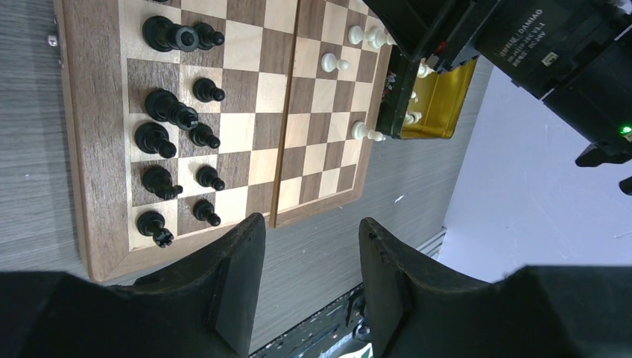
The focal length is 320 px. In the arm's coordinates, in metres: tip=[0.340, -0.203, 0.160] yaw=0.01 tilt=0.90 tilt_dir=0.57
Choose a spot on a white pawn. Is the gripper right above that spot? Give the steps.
White pawn: pixel (330, 63)
Spot straight below the gripper: (188, 156)
Gap right in the picture ≈ 0.137 m
Gap up in the picture ≈ 0.052 m
Picture right, in the arm's axes = (cos(yaw), sin(yaw)) = (cos(0.01), sin(0.01)) = (1.000, 0.010)
Picture up, in the arm's axes = (-sin(yaw), cos(yaw)) = (-0.010, 1.000)
Move = gap right × picture right + gap up × picture up = 0.137 × (1.000, 0.010) + 0.052 × (-0.010, 1.000) = (0.136, 0.053) m
New position = tip + move = (0.340, -0.203) + (0.136, 0.053) = (0.476, -0.150) m
Distance to move = √(0.136² + 0.053²) = 0.146 m
Lined up (within 0.02 m)? 0.146 ≥ 0.02, so no
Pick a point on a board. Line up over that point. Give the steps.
Board: pixel (115, 68)
Spot straight below the gripper: (188, 156)
Gap right in the picture ≈ -0.032 m
Gap up in the picture ≈ 0.060 m
Picture right, in the arm's axes = (cos(yaw), sin(yaw)) = (cos(0.01), sin(0.01)) = (1.000, 0.010)
Picture up, in the arm's axes = (-sin(yaw), cos(yaw)) = (-0.010, 1.000)
Move = gap right × picture right + gap up × picture up = -0.032 × (1.000, 0.010) + 0.060 × (-0.010, 1.000) = (-0.033, 0.060) m
New position = tip + move = (0.340, -0.203) + (-0.033, 0.060) = (0.307, -0.143) m
Distance to move = √((-0.033)² + 0.060²) = 0.068 m
Already lined up (within 0.02 m)? 0.068 ≥ 0.02, so no
